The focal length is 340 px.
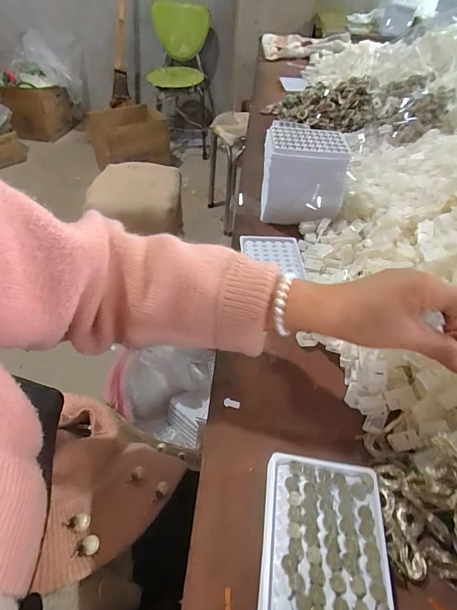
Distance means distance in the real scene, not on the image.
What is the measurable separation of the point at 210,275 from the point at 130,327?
9.1cm

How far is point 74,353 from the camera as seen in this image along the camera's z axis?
0.802 m

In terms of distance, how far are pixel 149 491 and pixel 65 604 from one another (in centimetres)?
14.3

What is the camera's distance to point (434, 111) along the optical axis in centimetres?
77.8

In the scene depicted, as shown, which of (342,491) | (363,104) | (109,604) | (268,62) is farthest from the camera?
(268,62)

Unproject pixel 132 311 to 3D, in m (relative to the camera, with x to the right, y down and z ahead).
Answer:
(-0.087, 0.006, 0.307)

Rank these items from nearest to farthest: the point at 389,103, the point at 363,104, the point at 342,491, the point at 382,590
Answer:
the point at 382,590
the point at 342,491
the point at 389,103
the point at 363,104

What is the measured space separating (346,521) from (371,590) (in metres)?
0.045

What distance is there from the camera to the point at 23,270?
243 mm

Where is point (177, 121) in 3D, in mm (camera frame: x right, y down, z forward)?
(-363, -1312, 2425)

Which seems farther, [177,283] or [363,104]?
[363,104]

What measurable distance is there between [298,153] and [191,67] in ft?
7.683

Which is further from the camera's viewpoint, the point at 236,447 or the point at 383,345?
the point at 236,447

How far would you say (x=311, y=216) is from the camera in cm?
58.1

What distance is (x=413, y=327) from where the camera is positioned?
0.271 meters

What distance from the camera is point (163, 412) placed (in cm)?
100.3

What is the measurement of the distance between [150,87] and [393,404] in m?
2.571

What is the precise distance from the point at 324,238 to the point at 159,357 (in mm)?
513

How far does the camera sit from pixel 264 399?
37.8 cm

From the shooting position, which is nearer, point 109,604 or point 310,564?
point 310,564

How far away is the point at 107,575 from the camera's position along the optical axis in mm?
346

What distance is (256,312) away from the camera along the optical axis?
0.287 metres

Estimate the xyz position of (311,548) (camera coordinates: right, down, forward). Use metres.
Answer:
(0.065, 0.191, 0.266)
